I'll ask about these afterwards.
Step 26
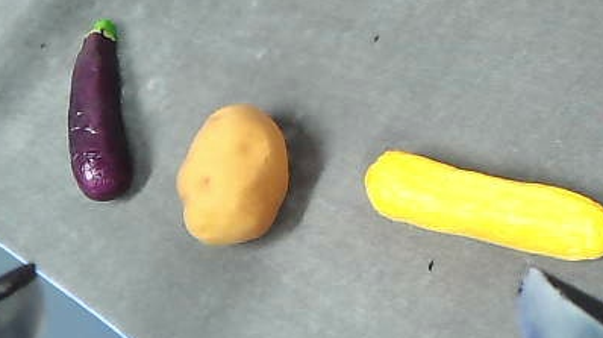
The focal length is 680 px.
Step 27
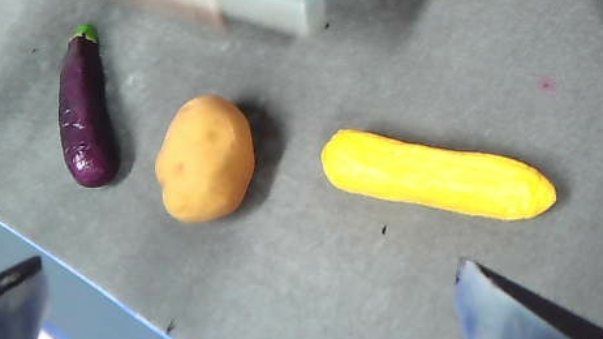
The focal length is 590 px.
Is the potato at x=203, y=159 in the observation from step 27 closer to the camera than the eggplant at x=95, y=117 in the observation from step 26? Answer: Yes.
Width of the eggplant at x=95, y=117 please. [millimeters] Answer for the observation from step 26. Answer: Around 38 mm.
